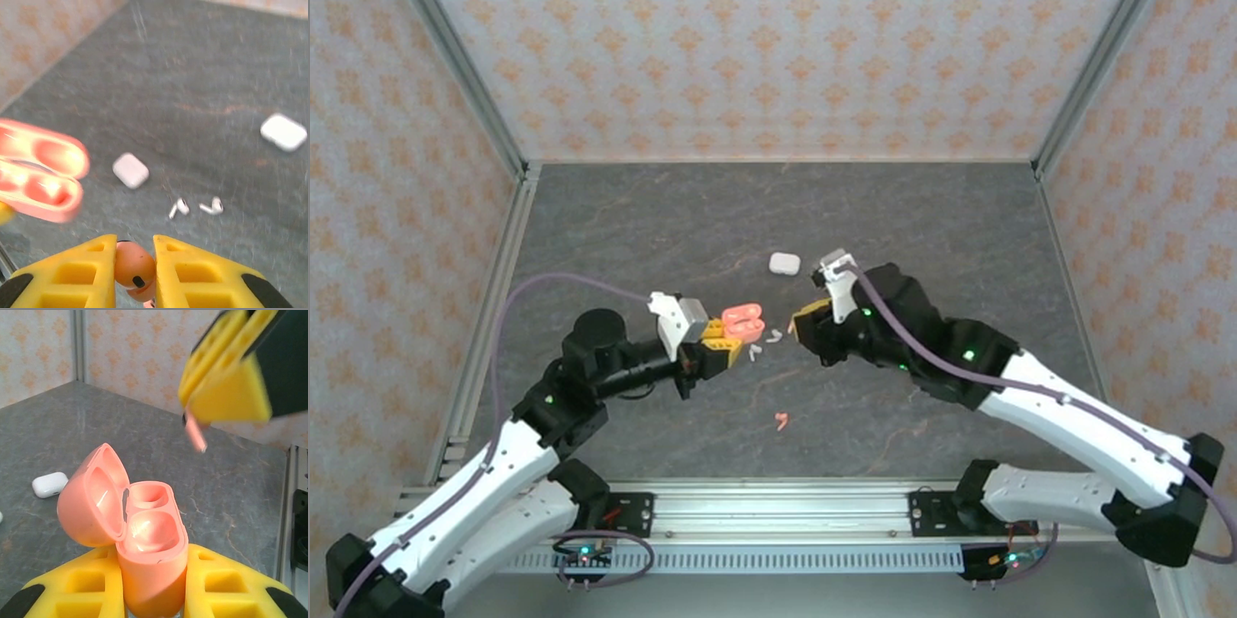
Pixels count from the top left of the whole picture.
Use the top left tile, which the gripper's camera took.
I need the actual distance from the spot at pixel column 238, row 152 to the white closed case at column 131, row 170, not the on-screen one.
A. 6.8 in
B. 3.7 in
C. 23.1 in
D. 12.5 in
A.
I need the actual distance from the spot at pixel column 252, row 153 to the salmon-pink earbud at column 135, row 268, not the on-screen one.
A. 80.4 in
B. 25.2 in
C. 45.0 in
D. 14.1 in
D.
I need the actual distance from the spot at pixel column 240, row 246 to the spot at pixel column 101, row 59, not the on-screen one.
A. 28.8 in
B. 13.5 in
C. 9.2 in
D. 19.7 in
D.
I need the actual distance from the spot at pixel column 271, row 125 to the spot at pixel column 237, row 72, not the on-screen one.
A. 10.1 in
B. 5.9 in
B.
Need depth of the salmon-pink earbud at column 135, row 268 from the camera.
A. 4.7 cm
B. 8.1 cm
B.
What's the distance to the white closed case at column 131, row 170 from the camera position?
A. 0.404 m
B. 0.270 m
A.
